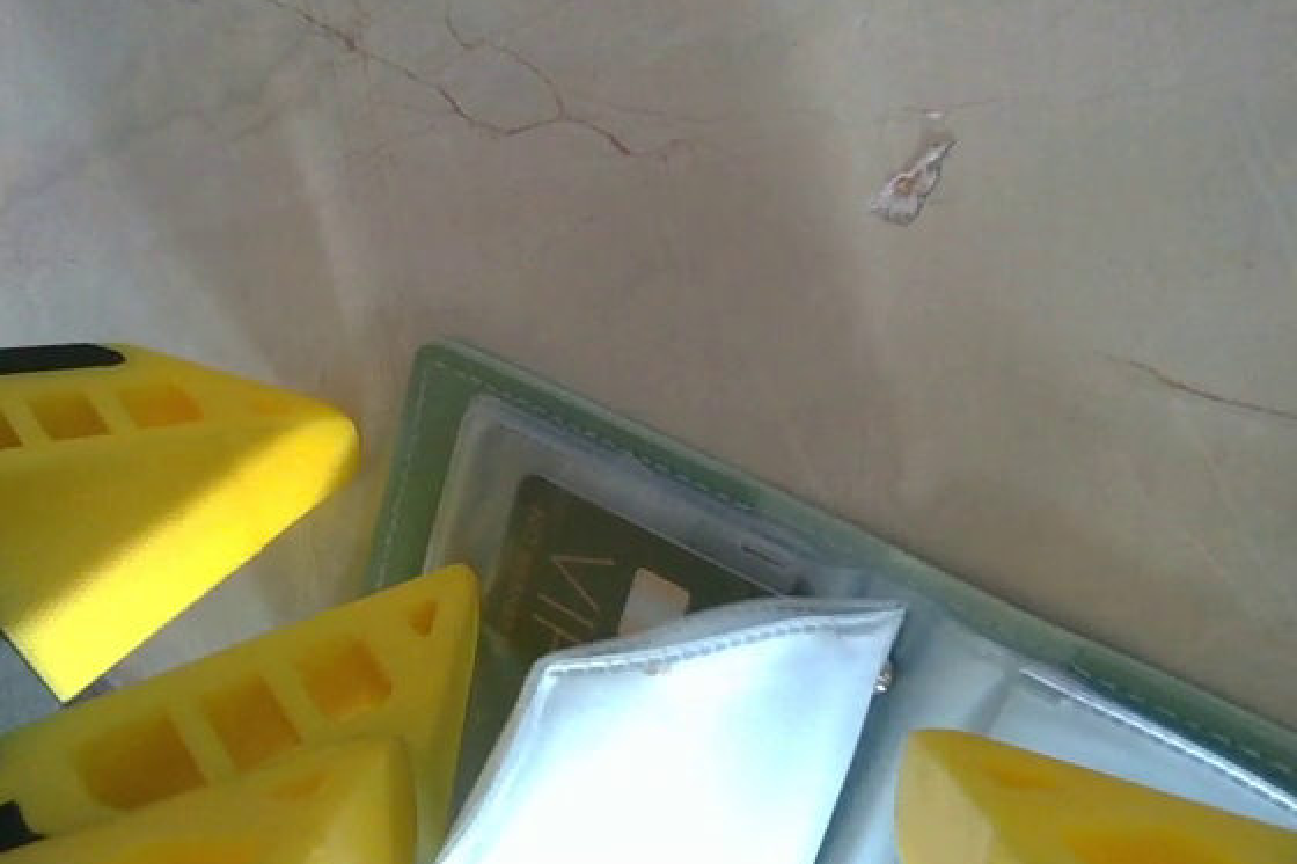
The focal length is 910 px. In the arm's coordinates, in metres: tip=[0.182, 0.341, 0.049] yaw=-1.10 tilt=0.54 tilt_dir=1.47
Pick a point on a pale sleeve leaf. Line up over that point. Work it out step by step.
Pale sleeve leaf: at (649, 807)
Spot straight below the gripper: (654, 779)
Gap right in the image ~ -0.003 m
Gap up in the image ~ -0.005 m
Image right, in the arm's axes = (cos(yaw), sin(yaw)) = (cos(-1.10), sin(-1.10)) = (0.454, -0.891)
Image up, in the arm's axes = (-sin(yaw), cos(yaw)) = (0.891, 0.454)
Move = gap right * image right + gap up * image up = -0.003 * (0.454, -0.891) + (-0.005) * (0.891, 0.454) = (-0.006, 0.000) m
New position = tip + move = (0.182, 0.341) + (-0.006, 0.000) = (0.176, 0.341) m
Distance to move = sqrt((-0.006)**2 + 0.000**2) = 0.006 m
Already lined up (within 0.02 m)? 0.006 < 0.02, so yes
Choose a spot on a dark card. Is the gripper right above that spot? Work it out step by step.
Dark card: at (580, 575)
Spot straight below the gripper: (654, 779)
Gap right in the image ~ -0.031 m
Gap up in the image ~ 0.006 m
Image right, in the arm's axes = (cos(yaw), sin(yaw)) = (cos(-1.10), sin(-1.10)) = (0.454, -0.891)
Image up, in the arm's axes = (-sin(yaw), cos(yaw)) = (0.891, 0.454)
Move = gap right * image right + gap up * image up = -0.031 * (0.454, -0.891) + 0.006 * (0.891, 0.454) = (-0.009, 0.030) m
New position = tip + move = (0.182, 0.341) + (-0.009, 0.030) = (0.173, 0.371) m
Distance to move = sqrt((-0.009)**2 + 0.030**2) = 0.031 m
Lined up (within 0.02 m)? 0.031 >= 0.02, so no
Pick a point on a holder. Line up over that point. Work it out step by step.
Holder: at (413, 459)
Spot straight below the gripper: (654, 779)
Gap right in the image ~ -0.063 m
Gap up in the image ~ 0.021 m
Image right, in the arm's axes = (cos(yaw), sin(yaw)) = (cos(-1.10), sin(-1.10)) = (0.454, -0.891)
Image up, in the arm's axes = (-sin(yaw), cos(yaw)) = (0.891, 0.454)
Move = gap right * image right + gap up * image up = -0.063 * (0.454, -0.891) + 0.021 * (0.891, 0.454) = (-0.010, 0.066) m
New position = tip + move = (0.182, 0.341) + (-0.010, 0.066) = (0.172, 0.407) m
Distance to move = sqrt((-0.010)**2 + 0.066**2) = 0.067 m
Already lined up (within 0.02 m)? 0.067 >= 0.02, so no
